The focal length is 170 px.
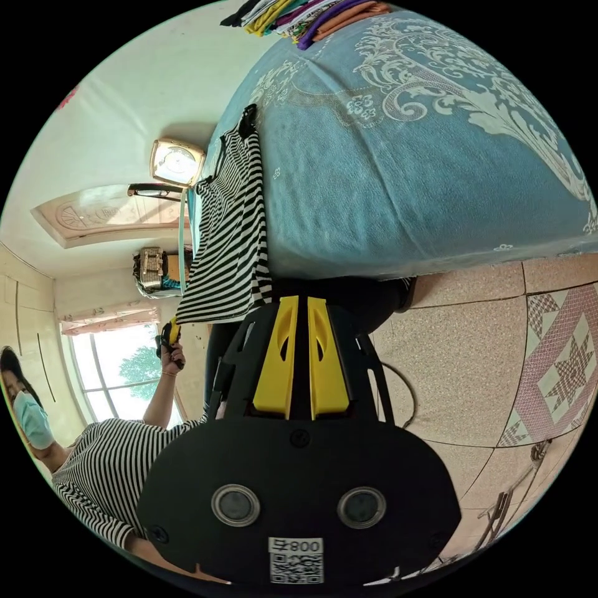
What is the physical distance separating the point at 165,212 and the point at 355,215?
2304mm

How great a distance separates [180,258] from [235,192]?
34.96 inches

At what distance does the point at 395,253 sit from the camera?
0.176 meters

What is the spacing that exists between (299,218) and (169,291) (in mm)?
2992

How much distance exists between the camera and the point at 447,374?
0.539m

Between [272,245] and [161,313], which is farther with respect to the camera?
[161,313]

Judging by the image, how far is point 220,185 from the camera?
0.547 meters

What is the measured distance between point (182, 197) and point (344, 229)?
1502 millimetres

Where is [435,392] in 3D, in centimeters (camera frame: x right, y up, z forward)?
(59.3, -39.0, 57.8)

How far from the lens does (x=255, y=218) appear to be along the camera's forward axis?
30.8 centimetres

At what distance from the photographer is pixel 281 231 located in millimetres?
260

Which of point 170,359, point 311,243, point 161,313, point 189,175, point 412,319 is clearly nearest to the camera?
point 311,243

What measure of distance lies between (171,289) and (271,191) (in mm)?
2897

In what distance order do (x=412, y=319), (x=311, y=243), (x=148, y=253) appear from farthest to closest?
(x=148, y=253), (x=412, y=319), (x=311, y=243)

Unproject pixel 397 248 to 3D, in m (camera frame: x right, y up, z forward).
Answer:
(0.103, 0.060, 0.165)

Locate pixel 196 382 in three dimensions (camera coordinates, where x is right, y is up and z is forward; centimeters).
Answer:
(-218.4, -162.9, 301.4)

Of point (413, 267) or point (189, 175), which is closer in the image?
point (413, 267)

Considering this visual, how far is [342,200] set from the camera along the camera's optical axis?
0.169 m

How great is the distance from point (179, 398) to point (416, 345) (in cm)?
397.3

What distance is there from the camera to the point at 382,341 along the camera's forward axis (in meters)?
0.778

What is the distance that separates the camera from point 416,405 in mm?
649

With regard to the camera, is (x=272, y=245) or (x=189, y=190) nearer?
(x=272, y=245)

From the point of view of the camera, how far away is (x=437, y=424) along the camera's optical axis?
0.557 metres
